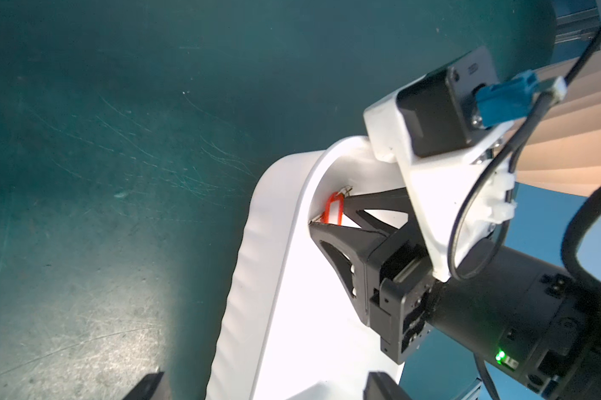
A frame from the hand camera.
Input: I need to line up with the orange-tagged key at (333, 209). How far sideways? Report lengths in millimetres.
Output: right 54 millimetres
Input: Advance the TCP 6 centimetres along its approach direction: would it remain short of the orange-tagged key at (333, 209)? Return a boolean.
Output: true
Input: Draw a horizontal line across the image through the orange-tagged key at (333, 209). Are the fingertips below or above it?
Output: below
